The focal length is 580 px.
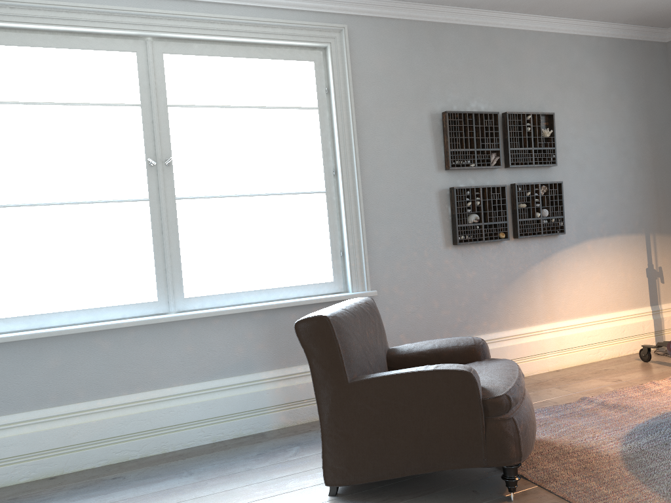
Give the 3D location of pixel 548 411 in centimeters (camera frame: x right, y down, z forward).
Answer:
(122, 94, 331)

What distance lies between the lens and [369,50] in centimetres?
399

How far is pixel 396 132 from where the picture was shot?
4.04 metres

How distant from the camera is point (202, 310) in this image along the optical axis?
3.46 m

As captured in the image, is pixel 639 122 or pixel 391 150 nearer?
pixel 391 150

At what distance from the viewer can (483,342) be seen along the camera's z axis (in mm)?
2971

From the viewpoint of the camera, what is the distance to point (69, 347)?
318 cm

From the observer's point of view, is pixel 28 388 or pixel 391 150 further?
pixel 391 150

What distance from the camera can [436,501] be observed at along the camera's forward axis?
7.80ft

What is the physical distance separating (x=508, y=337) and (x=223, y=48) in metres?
2.84

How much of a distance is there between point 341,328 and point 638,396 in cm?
212

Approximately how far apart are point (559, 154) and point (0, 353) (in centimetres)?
409

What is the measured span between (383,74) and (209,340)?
2.14 metres

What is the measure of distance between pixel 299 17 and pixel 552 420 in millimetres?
2895

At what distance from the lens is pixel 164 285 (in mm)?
3423

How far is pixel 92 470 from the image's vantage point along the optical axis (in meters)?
3.12

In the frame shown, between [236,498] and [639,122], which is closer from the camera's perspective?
[236,498]

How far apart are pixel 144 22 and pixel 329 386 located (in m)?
2.38

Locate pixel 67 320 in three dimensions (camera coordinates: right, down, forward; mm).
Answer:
(-1483, 403, 3212)

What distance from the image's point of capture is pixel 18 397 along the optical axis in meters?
3.07

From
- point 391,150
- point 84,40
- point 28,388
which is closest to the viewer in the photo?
point 28,388

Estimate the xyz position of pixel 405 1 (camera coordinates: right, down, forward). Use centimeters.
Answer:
(49, -170, 402)

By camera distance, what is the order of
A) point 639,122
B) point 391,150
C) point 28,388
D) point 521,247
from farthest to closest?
point 639,122 → point 521,247 → point 391,150 → point 28,388
